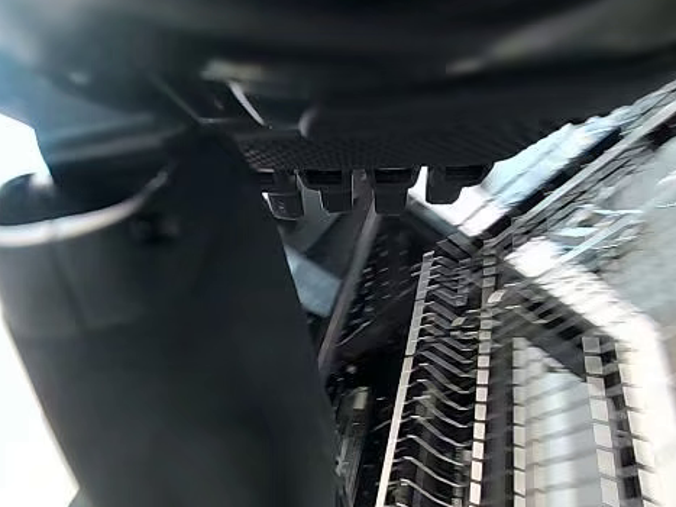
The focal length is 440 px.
Operator: How far does the camera sit from the spot at x=296, y=441?
Robot: Approximately 6.6 cm
Operator: Which one is more distant from the lens: the spot at x=382, y=151 or the spot at x=348, y=73?
Robot: The spot at x=382, y=151
Operator: the depth at the spot at x=227, y=480?
Robot: Approximately 6.0 cm
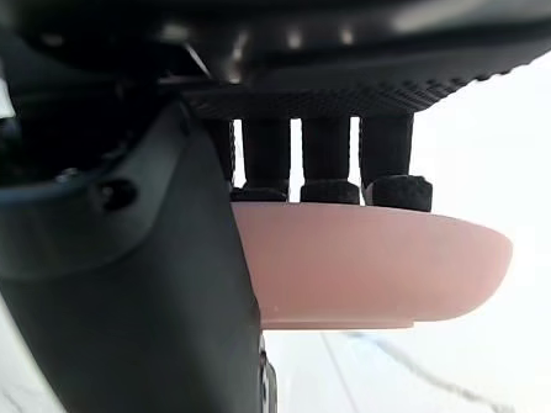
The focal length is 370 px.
Operator: How far does the camera sit from the spot at x=386, y=255?
Robot: Approximately 8.6 cm
Operator: Which one is more distant from the lens: the spot at x=101, y=202 or the spot at x=329, y=201?
Robot: The spot at x=329, y=201
Operator: the depth at the spot at x=254, y=382?
Robot: Approximately 7.2 cm
